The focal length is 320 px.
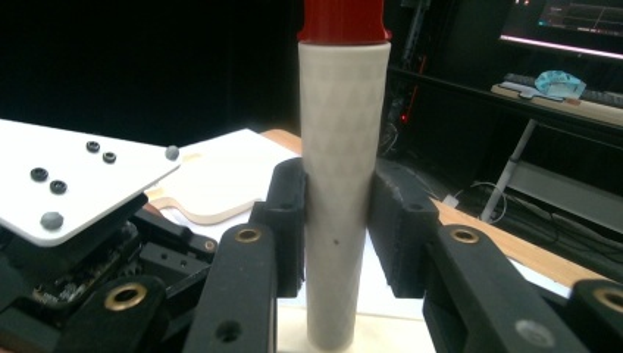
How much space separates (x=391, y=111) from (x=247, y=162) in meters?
1.513

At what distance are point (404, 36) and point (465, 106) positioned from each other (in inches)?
21.55

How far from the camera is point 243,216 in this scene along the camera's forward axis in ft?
1.430

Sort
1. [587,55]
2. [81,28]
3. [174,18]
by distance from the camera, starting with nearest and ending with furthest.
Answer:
1. [81,28]
2. [174,18]
3. [587,55]

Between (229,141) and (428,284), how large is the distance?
58.7 cm

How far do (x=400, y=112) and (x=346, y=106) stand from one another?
200.3cm

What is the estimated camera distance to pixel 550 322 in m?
0.050

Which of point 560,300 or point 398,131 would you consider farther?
point 398,131

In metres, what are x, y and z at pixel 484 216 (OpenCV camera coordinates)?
(0.877, 0.206, 1.611)

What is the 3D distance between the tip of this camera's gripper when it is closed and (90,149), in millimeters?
97

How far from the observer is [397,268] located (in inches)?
3.17

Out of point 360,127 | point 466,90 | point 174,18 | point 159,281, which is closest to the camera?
point 159,281

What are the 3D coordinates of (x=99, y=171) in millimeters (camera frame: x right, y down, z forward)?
(-81, -2, 121)

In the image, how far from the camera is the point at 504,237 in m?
0.491

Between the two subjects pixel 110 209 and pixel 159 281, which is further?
pixel 110 209

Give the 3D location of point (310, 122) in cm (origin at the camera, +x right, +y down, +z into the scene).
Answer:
(0.0, -1.5, 8.7)

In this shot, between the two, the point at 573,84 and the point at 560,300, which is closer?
the point at 560,300

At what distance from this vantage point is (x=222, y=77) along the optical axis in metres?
1.072

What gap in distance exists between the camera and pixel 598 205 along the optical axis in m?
1.360

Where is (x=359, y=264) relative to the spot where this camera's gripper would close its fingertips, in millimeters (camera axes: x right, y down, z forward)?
(8, 25, 1)

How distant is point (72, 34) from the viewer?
72.9 cm

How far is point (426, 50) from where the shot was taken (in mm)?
1811

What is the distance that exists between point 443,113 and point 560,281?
1.508 meters

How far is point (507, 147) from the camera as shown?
1520 millimetres

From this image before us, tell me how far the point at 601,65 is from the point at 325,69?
71.16 inches

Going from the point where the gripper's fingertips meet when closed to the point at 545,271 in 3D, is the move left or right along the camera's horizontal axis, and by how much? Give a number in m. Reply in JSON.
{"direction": "right", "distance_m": 0.313}

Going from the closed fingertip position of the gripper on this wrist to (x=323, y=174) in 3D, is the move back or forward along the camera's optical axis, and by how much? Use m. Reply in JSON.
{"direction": "back", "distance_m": 0.022}
